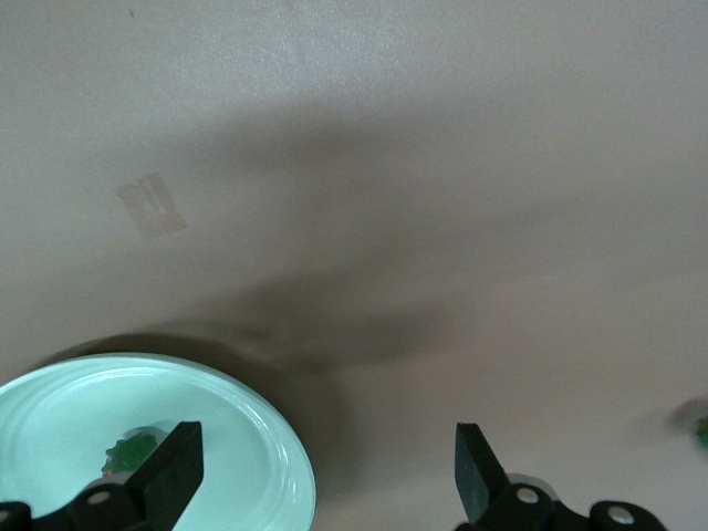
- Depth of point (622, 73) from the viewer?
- About 208 millimeters
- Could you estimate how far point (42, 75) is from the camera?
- About 186 millimeters
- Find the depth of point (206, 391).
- About 243 millimeters
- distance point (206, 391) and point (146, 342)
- About 43 millimeters
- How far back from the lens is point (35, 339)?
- About 229 millimeters
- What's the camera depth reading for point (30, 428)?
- About 241 millimeters
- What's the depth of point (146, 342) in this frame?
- About 235 millimeters
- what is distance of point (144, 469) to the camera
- About 117 millimeters
